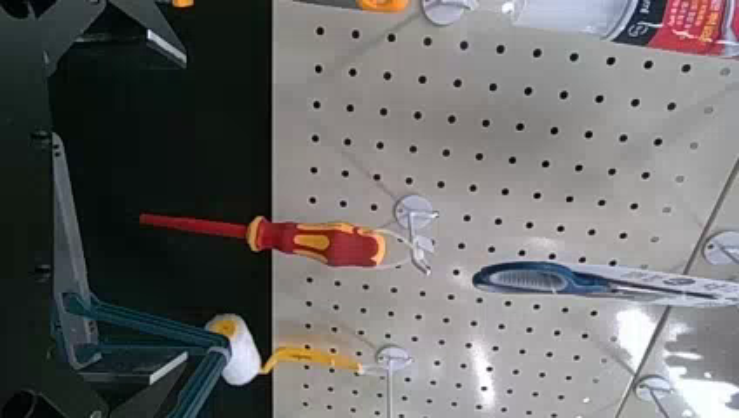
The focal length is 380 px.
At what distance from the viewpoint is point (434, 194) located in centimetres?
34.5

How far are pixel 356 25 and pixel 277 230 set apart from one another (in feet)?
0.571

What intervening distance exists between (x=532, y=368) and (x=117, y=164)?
480 mm

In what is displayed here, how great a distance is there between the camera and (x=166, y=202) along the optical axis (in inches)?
15.09

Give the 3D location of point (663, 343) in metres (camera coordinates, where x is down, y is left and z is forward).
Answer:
(0.135, -0.300, 0.387)

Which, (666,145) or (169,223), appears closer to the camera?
(169,223)

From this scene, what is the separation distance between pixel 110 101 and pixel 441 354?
0.415 metres

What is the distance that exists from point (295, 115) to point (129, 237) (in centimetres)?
23.3

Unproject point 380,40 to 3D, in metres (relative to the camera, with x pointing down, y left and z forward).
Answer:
(-0.139, -0.007, 0.303)

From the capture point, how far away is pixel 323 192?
13.87 inches

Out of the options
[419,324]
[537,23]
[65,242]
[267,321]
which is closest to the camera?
[537,23]

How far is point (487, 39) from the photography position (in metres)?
0.297

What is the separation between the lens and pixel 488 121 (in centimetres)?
32.0

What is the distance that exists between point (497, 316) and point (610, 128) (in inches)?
8.06

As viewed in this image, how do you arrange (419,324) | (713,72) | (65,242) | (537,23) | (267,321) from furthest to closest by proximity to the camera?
(267,321) > (419,324) > (713,72) > (65,242) > (537,23)

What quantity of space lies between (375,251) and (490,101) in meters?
0.158

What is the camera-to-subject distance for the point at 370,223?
1.180 feet

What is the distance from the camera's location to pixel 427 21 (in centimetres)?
29.5

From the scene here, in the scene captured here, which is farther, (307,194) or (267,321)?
(267,321)

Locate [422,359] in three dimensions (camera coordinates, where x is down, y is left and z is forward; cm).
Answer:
(16.1, -5.6, 41.4)

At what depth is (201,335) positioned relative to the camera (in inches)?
11.15

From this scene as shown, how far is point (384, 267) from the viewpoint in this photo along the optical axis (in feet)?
1.226

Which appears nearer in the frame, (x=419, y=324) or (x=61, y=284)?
(x=61, y=284)
